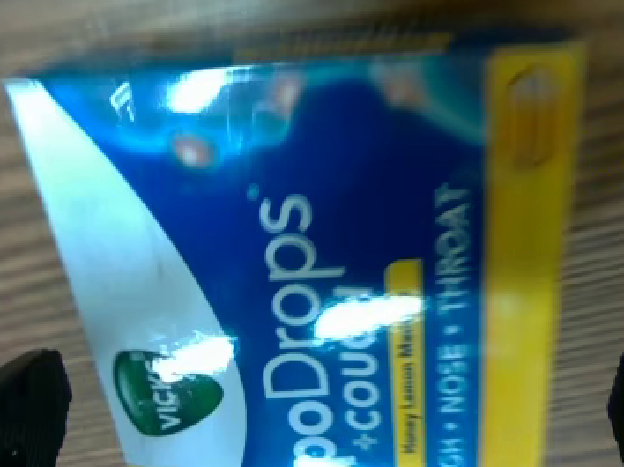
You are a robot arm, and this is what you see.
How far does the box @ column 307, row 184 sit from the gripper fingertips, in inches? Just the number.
1.4
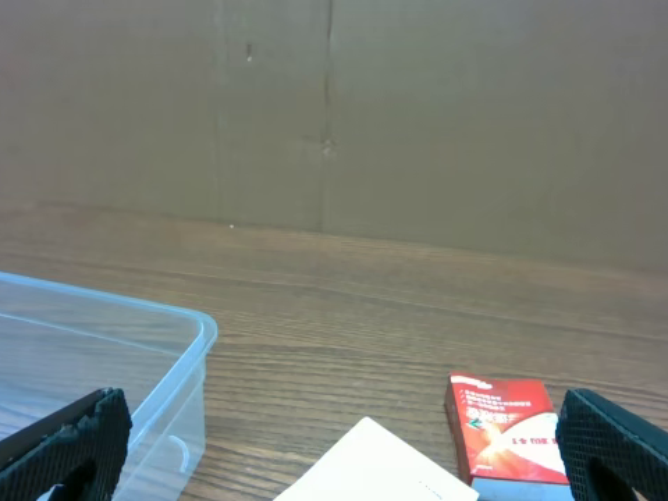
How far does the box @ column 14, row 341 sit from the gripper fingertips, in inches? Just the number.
13.5
